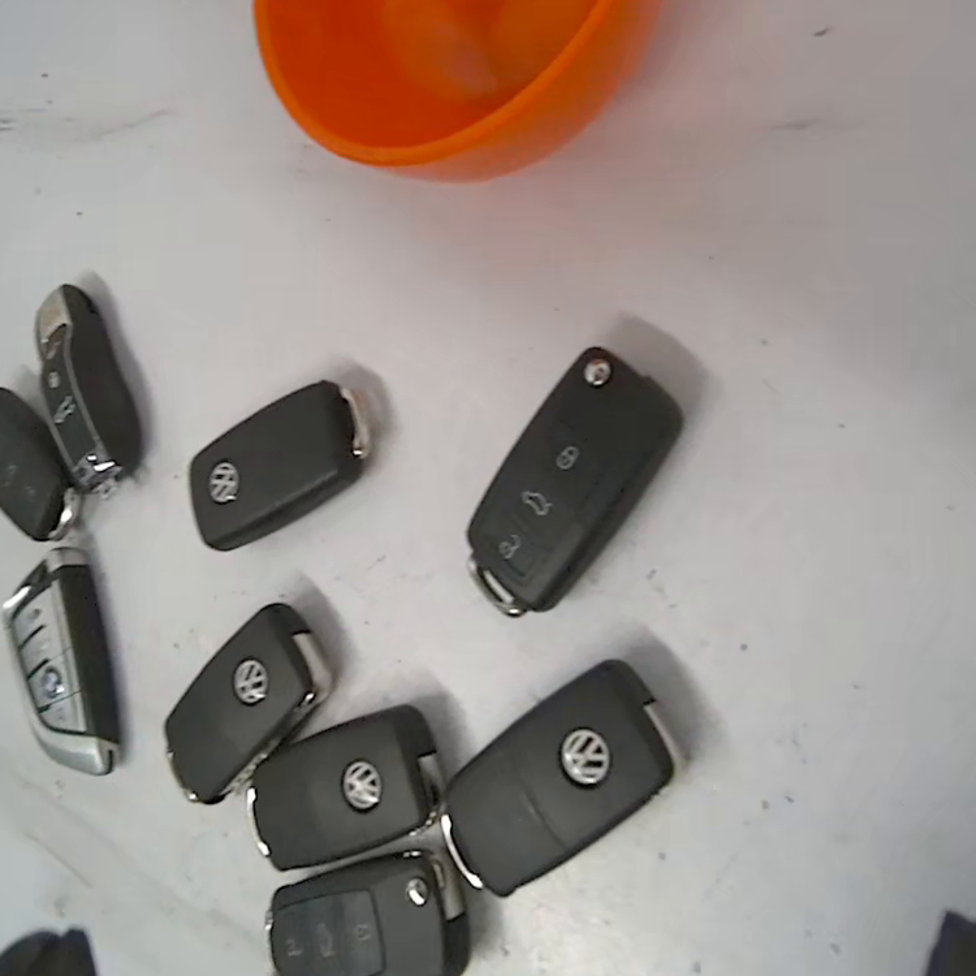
> Before I go further, how long is the black flip car key at (294,453)?
Roughly 6.5 centimetres
> The black flip car key at (294,453) width?
Roughly 3.5 centimetres
> Give me the range from the camera to the black flip car key at (294,453).
Roughly 27.0 centimetres
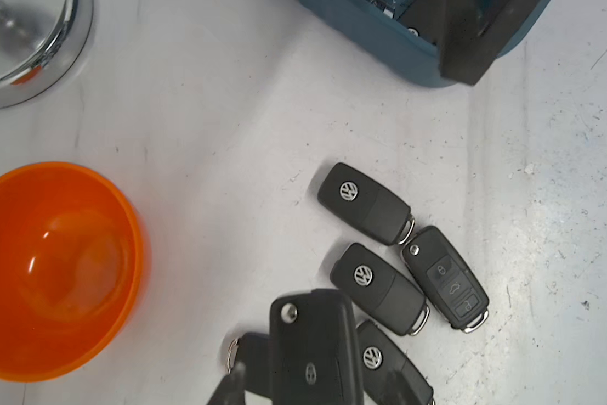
> Before I go further, how long is the grey-and-black plastic car key at (365,277)?
Roughly 6.8 centimetres
> The grey-and-black plastic car key at (365,277) width?
Roughly 3.2 centimetres
> Give me the range from the camera to the orange bowl.
Roughly 23.5 centimetres
